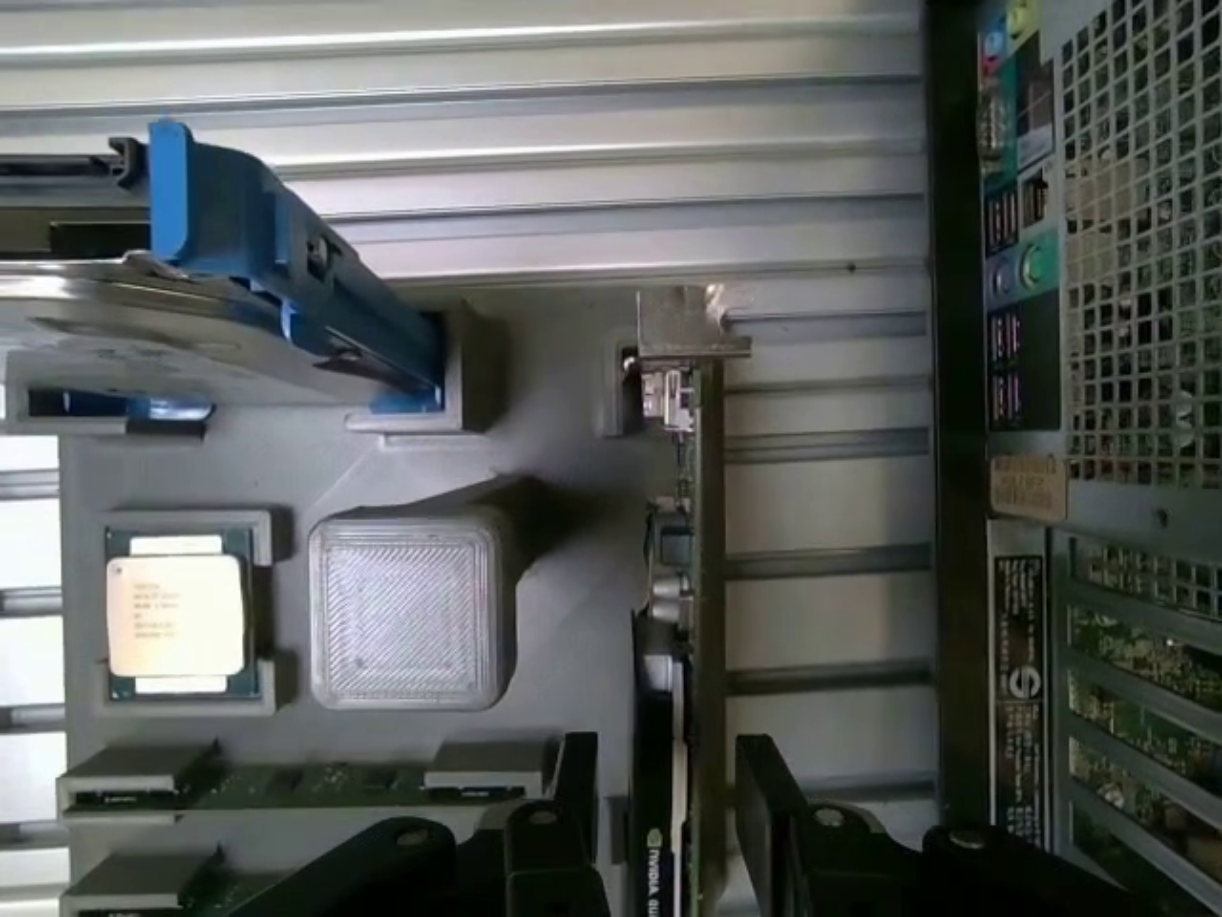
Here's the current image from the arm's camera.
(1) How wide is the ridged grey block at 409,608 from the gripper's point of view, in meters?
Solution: I'd estimate 0.029 meters.
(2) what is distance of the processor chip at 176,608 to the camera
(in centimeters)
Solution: It's 22.7 centimeters away.
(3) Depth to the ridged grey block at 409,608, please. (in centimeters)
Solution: It's roughly 10.5 centimeters from the lens.
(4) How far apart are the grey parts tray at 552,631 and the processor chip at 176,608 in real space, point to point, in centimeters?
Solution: The distance is about 11.5 centimeters.
